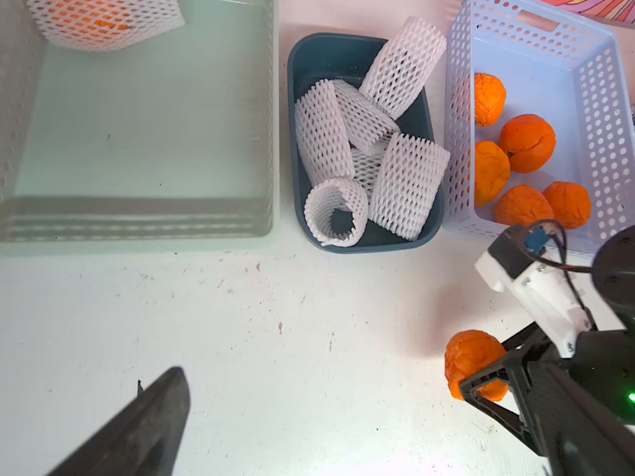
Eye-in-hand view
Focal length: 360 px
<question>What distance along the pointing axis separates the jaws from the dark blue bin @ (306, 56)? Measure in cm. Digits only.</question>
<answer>38.3</answer>
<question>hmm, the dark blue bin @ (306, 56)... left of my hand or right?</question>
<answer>left</answer>
